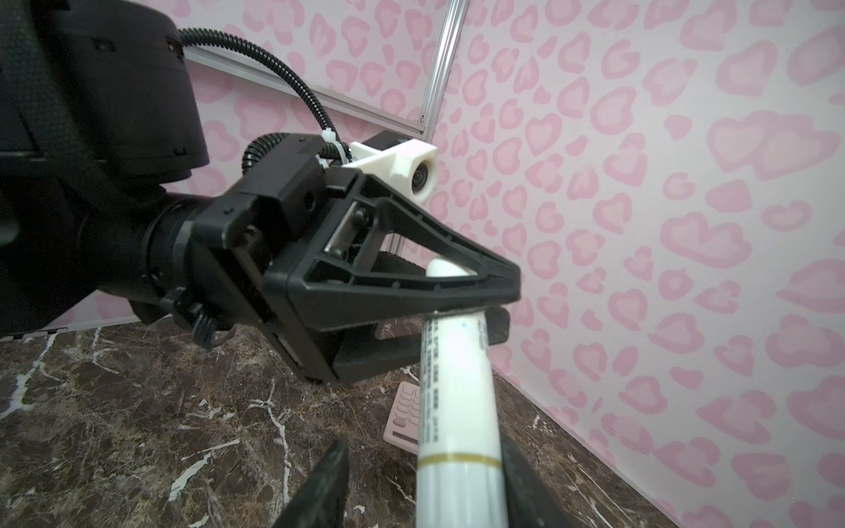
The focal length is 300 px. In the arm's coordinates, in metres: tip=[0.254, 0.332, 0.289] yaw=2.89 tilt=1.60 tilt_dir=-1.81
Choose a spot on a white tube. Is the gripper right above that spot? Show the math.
White tube: at (457, 388)
Spot straight below the gripper: (416, 434)
Gap right in the picture ~ 0.008 m
Gap up in the picture ~ 0.003 m
Picture right, in the arm's axes = (cos(yaw), sin(yaw)) = (cos(2.89), sin(2.89)) = (-0.969, 0.249)
Picture up, in the arm's axes = (-sin(yaw), cos(yaw)) = (-0.249, -0.969)
Move = gap right * picture right + gap up * picture up = 0.008 * (-0.969, 0.249) + 0.003 * (-0.249, -0.969) = (-0.008, -0.001) m
Target = tip + move = (0.254, 0.332) + (-0.008, -0.001) = (0.246, 0.331) m
Length of the move = sqrt((-0.008)**2 + (-0.001)**2) = 0.008 m
Lined up (within 0.02 m)? 0.008 < 0.02, so yes
